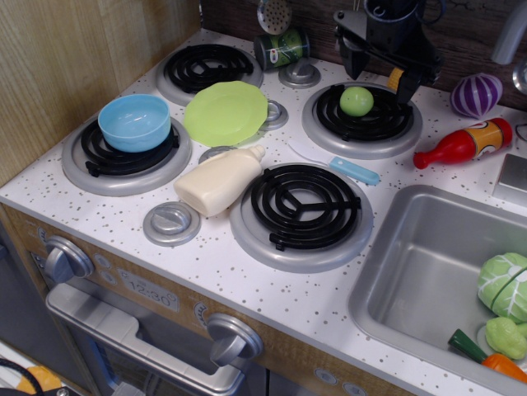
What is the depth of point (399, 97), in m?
0.47
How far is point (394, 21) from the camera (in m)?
0.38
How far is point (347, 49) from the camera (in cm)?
45.0
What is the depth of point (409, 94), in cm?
45.1
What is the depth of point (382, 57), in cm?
44.5
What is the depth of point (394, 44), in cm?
40.5
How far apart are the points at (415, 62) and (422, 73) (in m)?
0.02
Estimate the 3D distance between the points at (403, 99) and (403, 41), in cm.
6.4
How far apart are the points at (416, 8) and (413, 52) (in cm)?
4.6
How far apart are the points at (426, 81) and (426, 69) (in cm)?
1.2
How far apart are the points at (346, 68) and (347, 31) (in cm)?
4.7
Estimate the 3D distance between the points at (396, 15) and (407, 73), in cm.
7.2
